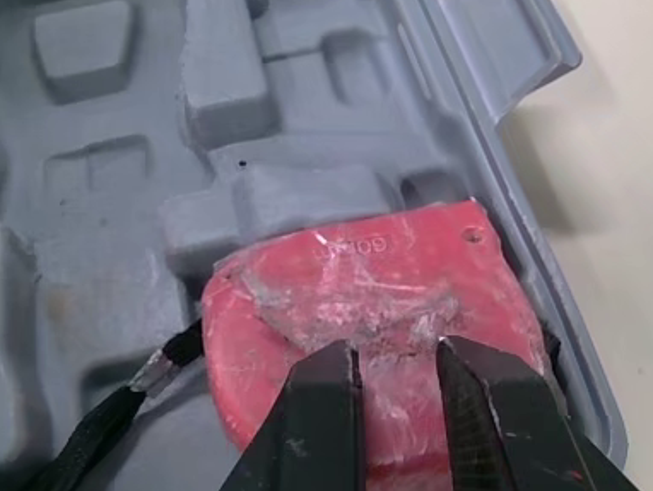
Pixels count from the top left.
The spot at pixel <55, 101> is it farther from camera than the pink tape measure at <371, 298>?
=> Yes
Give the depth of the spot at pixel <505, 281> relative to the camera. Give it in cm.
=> 11.9 cm.
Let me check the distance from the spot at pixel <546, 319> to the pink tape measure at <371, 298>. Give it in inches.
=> I'd say 1.4 in.
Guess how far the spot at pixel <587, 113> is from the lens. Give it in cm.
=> About 17.0 cm from the camera.
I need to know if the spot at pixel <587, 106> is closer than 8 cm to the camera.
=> No
